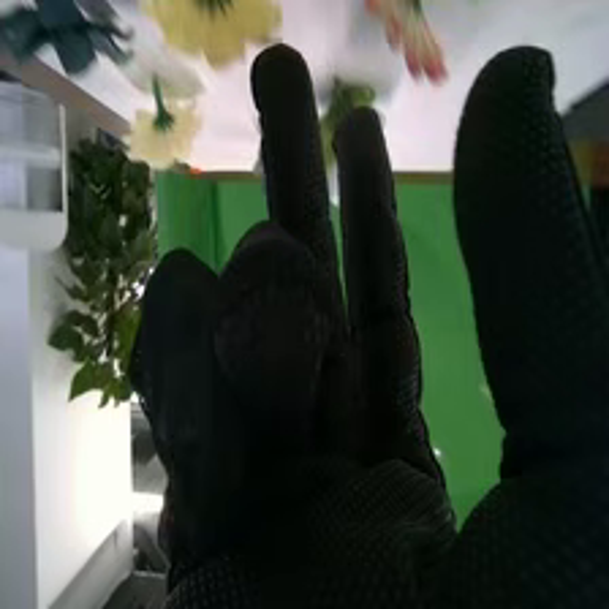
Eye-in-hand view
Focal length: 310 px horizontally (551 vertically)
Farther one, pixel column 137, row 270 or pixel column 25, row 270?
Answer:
Pixel column 137, row 270 is the more distant one.
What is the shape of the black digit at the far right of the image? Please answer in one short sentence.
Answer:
It is elongated with a rounded tip.
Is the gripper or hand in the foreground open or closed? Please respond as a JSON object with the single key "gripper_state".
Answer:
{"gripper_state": "open"}
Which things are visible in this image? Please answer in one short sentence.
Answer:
The image shows a black textured robotic or gloved hand, several flowers, green foliage, a bright green surface and a white surface.
